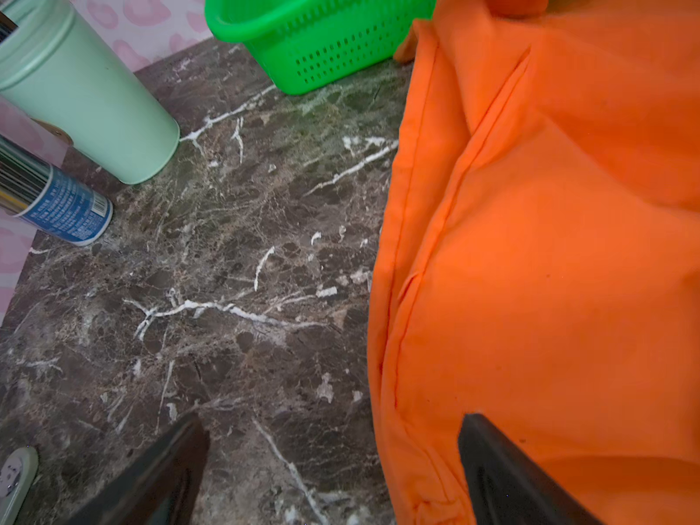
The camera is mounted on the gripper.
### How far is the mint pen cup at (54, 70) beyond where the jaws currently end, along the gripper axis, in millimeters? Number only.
249

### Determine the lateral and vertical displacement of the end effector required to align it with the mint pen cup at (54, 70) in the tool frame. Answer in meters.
left 0.254, then up 0.113

